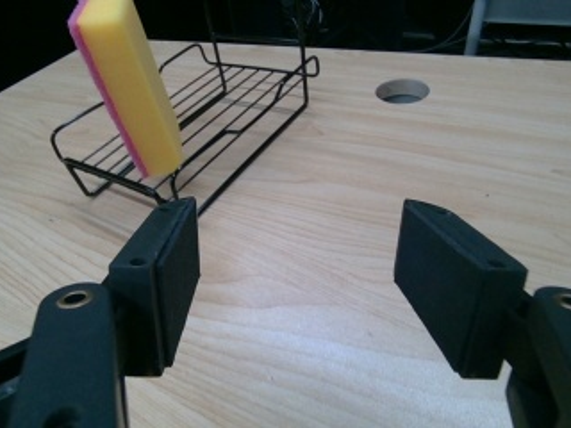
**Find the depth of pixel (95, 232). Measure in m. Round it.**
0.30 m

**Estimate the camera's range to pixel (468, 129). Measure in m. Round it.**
0.32 m

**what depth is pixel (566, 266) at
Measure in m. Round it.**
0.22 m

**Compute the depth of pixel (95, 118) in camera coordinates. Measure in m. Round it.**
0.44 m

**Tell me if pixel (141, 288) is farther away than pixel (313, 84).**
no

